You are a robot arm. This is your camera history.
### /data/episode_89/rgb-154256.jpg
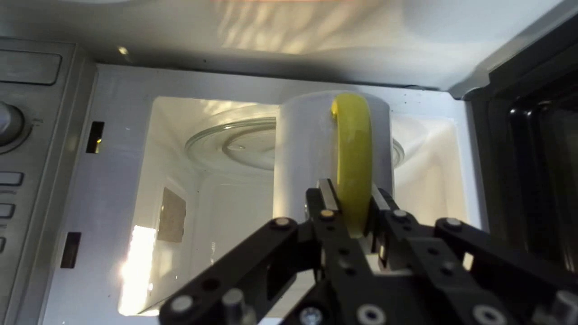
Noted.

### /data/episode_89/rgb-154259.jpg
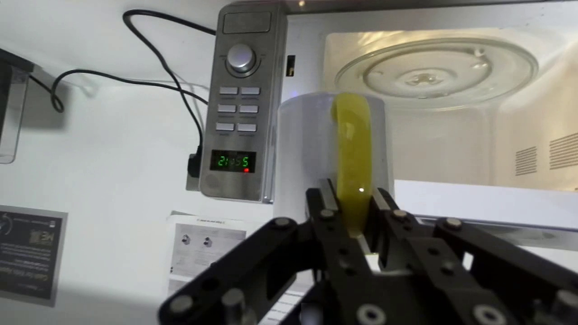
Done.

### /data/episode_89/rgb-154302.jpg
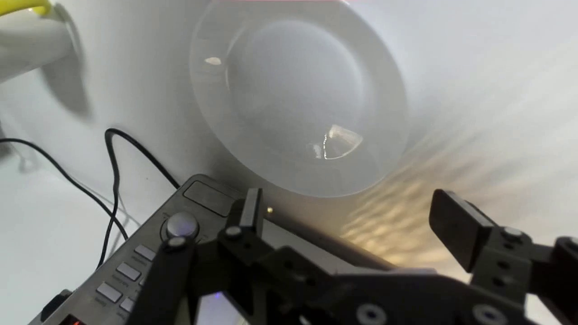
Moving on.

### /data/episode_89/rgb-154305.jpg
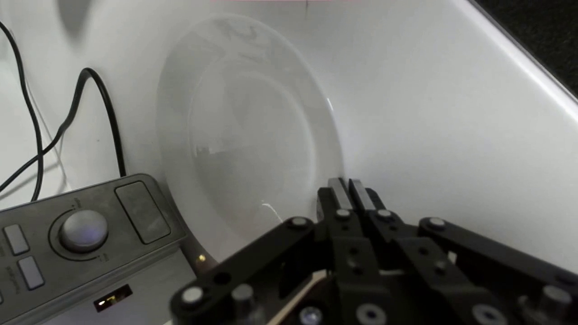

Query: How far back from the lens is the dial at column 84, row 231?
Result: 23.6 centimetres.
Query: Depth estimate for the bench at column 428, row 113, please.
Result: 14.7 centimetres.
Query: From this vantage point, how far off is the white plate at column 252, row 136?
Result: 22.5 centimetres.
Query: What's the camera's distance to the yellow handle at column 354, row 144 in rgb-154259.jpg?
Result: 14.8 centimetres.
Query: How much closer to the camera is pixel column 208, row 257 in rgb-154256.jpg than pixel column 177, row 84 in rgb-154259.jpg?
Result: 18.4 centimetres.
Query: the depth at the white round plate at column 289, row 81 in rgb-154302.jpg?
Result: 25.6 centimetres.
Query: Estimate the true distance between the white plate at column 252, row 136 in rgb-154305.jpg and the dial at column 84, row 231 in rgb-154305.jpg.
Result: 14.9 centimetres.
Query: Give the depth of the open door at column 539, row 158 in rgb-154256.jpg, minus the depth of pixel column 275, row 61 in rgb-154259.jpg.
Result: -12.8 centimetres.
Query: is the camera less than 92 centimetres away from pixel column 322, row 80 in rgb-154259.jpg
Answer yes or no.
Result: Yes.
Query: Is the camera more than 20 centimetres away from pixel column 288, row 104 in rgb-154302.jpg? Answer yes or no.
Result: Yes.
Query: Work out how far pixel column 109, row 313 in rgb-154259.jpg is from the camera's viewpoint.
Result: 72.3 centimetres.
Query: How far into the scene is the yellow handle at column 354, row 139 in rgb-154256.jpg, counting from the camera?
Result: 14.8 centimetres.
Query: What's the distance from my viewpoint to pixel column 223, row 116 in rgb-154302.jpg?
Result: 30.3 centimetres.
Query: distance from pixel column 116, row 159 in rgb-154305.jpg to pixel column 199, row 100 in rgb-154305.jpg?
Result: 20.9 centimetres.
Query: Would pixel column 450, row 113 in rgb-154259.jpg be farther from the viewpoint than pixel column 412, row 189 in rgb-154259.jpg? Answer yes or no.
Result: Yes.
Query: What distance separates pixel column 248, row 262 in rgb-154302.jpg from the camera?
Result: 9.7 centimetres.
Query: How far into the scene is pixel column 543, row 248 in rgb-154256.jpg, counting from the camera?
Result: 22.4 centimetres.
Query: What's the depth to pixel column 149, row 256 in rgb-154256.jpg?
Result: 28.6 centimetres.
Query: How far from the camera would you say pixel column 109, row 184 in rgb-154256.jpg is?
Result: 24.8 centimetres.
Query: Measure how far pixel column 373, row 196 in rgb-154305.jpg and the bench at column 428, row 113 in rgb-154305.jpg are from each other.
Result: 4.7 centimetres.
